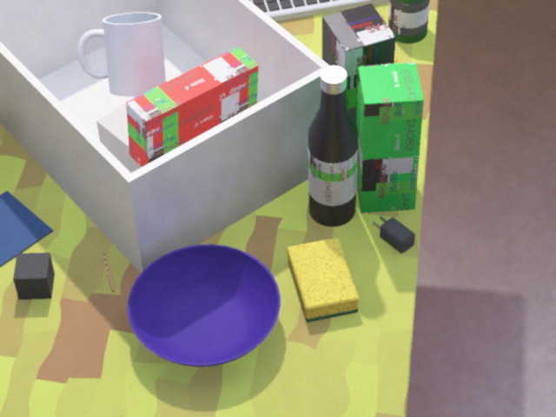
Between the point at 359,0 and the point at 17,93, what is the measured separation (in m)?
0.550

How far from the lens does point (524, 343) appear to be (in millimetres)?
2376

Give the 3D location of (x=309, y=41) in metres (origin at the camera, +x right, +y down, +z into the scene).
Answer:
(0.046, -0.242, 1.899)

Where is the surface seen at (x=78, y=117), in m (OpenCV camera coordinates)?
(-0.273, -0.124, 1.799)

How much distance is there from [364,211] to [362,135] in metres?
0.131

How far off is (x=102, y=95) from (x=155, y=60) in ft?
0.515

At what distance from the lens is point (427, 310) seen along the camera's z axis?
2431 mm

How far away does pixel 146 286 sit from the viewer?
1.562m

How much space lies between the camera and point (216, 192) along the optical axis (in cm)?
160.3

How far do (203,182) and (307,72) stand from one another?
20.0 centimetres

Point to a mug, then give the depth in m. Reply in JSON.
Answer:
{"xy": [129, 53], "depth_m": 1.684}

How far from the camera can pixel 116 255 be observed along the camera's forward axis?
64.35 inches

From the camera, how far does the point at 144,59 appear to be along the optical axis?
5.544 feet

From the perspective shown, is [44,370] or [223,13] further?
[223,13]

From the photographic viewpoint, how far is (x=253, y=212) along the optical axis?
5.504ft

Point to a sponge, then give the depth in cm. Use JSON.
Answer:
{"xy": [322, 280], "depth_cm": 156.4}

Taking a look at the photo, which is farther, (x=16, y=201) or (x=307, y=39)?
(x=307, y=39)

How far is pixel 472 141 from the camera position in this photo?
2725mm

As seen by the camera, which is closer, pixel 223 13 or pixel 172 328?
pixel 172 328
